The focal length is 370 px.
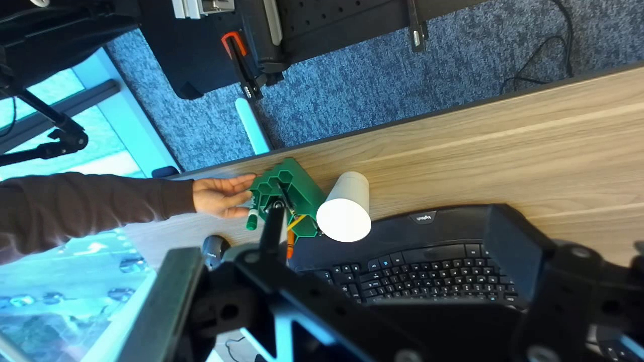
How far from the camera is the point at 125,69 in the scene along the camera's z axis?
151.8 centimetres

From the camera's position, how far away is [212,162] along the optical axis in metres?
1.677

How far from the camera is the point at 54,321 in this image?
2279 millimetres

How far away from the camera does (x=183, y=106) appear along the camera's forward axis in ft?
5.098

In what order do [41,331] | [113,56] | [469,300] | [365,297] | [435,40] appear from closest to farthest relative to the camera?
[469,300]
[365,297]
[435,40]
[113,56]
[41,331]

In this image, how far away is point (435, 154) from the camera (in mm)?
612

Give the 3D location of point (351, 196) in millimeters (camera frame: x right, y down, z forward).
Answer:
(42, 22, 514)

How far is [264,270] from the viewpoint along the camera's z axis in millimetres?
109

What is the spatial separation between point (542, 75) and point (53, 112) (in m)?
1.359

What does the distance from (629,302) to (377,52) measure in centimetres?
127.3

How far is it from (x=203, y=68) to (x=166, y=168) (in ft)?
1.000

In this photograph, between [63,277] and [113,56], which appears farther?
[63,277]

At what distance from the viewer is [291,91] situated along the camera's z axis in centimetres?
142.0

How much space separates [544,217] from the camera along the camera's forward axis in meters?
0.628

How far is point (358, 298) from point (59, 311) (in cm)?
243.2

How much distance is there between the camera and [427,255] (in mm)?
687

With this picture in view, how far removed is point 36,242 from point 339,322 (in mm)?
629

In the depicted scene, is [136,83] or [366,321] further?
[136,83]

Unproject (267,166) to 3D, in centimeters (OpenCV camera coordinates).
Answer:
(-10.2, -2.7, 70.7)

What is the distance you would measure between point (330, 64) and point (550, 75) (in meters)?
0.743

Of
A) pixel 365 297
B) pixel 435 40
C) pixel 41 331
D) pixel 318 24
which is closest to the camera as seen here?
pixel 318 24

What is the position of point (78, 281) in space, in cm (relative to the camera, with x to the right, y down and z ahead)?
(-156.9, 65.1, 239.2)

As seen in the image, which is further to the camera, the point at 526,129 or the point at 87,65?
the point at 87,65
